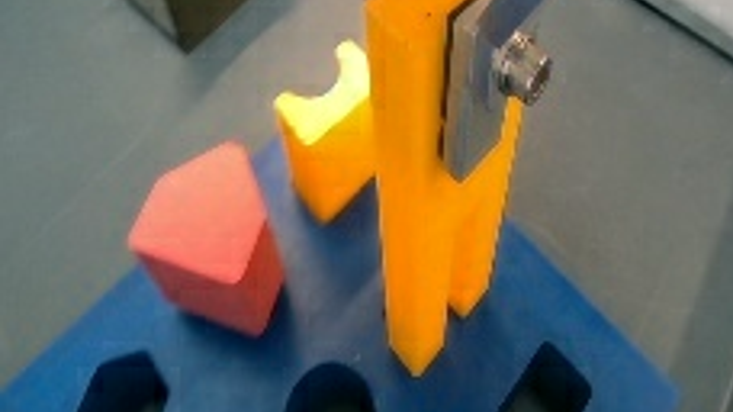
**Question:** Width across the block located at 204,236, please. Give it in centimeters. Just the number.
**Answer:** 5.4

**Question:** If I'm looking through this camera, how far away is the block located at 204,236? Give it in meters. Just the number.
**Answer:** 0.209

